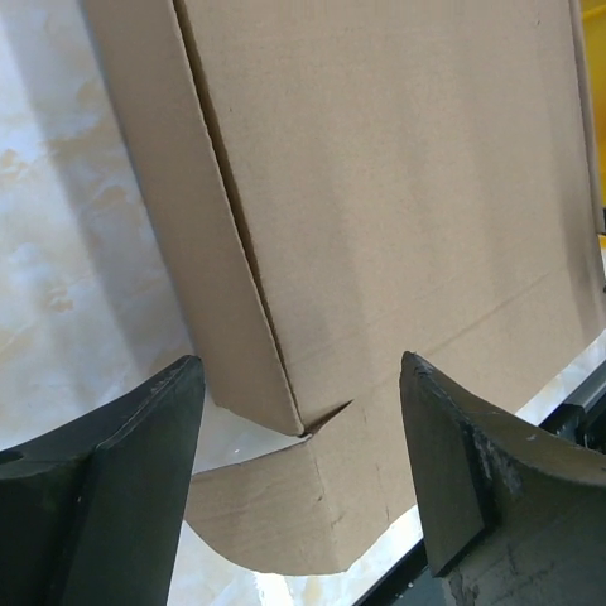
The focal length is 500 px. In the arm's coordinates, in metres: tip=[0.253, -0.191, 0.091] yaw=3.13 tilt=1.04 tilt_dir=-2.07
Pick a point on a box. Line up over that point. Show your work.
Box: at (368, 171)
Spot straight below the gripper: (254, 359)
Offset right in the image ~ 0.043 m
Offset up in the image ~ 0.069 m
Image right, in the arm's axes = (cos(yaw), sin(yaw)) = (cos(3.13), sin(3.13)) = (-1.000, 0.012)
Image up, in the arm's axes = (-sin(yaw), cos(yaw)) = (-0.012, -1.000)
Move = offset right * image right + offset up * image up = 0.043 * (-1.000, 0.012) + 0.069 * (-0.012, -1.000) = (-0.044, -0.068) m
Goal = tip + move = (0.253, -0.191) + (-0.044, -0.068) = (0.209, -0.259) m
Length of the move = sqrt((-0.044)**2 + (-0.068)**2) = 0.081 m
Already lined up (within 0.02 m)? 0.081 >= 0.02, so no
